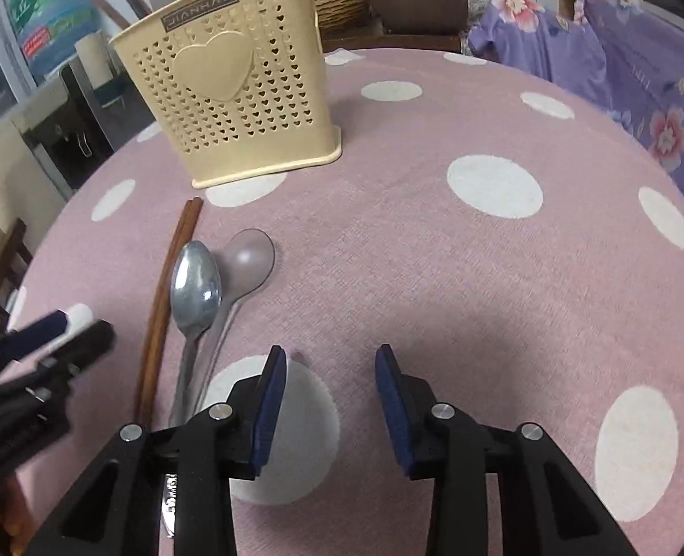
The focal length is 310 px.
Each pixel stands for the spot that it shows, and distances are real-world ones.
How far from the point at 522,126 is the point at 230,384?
0.310m

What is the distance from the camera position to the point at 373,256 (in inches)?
6.47

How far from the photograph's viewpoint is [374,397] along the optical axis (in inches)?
4.78

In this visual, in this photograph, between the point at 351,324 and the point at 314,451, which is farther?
the point at 351,324

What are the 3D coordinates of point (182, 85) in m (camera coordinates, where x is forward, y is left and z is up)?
(0.158, 0.108, 0.132)

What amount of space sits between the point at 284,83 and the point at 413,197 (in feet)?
0.372

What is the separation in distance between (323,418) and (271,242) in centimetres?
10.7

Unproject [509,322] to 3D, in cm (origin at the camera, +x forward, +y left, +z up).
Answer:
(13.0, -8.0, -2.1)

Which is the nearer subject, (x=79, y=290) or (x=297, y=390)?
(x=297, y=390)

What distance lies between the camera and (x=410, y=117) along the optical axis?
253 millimetres

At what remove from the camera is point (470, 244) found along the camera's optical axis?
0.521 ft

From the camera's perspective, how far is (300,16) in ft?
0.427

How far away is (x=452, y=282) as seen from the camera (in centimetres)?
14.7

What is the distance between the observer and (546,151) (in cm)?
20.2

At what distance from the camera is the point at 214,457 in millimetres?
59

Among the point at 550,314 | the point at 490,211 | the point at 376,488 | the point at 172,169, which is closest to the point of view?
the point at 376,488

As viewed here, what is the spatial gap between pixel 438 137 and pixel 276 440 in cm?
24.0

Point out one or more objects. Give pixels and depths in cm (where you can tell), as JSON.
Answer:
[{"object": "cream perforated utensil holder", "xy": [234, 98], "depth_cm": 17.4}, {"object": "round table", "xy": [478, 278], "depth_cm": 14.6}, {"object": "clear plastic spoon", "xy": [247, 263]}, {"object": "metal spoon", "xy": [195, 293], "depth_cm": 14.9}]
